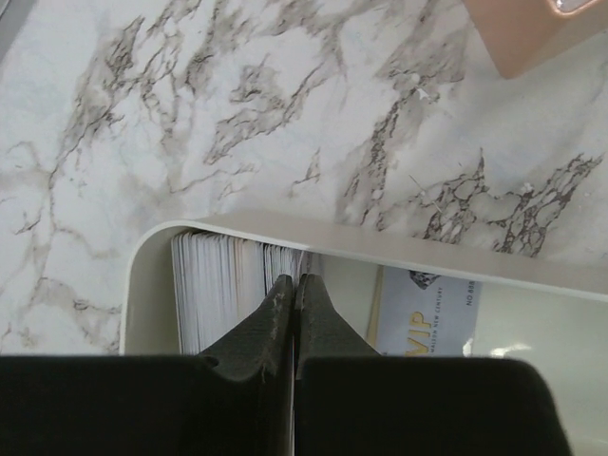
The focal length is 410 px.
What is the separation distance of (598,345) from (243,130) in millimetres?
232

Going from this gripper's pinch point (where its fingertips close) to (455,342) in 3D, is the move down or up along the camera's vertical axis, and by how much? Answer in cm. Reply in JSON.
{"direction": "down", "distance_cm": 4.5}

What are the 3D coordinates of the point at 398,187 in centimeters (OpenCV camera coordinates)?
(5.4, -2.3, 23.1)

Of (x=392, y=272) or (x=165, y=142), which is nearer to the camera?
(x=392, y=272)

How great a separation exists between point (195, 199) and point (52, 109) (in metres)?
0.124

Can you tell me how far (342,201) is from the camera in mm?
242

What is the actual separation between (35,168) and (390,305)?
0.266 m

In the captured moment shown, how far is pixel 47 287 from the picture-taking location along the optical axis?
1.022 ft

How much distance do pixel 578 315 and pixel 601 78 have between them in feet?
0.400

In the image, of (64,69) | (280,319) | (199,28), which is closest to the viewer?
(280,319)

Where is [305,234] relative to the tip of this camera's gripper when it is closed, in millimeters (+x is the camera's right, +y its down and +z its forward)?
(2, -18, 46)

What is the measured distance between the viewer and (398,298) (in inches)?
9.33

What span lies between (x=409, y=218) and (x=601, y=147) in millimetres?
102

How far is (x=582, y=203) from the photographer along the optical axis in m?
0.206

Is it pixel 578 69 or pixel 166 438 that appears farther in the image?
pixel 578 69

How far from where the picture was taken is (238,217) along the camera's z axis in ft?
0.755

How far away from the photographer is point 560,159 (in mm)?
207

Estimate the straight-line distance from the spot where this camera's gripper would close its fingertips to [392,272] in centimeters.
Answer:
10.1

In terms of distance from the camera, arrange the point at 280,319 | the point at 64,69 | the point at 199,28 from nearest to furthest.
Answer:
the point at 280,319, the point at 199,28, the point at 64,69

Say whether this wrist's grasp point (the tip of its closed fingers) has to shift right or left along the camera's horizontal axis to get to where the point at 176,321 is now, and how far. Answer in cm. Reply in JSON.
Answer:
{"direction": "left", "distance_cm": 6.6}

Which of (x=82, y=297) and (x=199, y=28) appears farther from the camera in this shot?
(x=82, y=297)

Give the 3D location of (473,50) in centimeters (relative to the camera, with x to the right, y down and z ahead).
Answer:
(8.9, -9.3, 21.2)

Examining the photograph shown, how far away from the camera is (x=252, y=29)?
0.245 m

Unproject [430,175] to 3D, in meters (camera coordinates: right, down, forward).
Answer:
(0.070, -0.029, 0.226)

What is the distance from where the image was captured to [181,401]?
0.032 meters

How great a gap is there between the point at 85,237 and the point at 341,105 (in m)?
0.202

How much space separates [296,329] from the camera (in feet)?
0.328
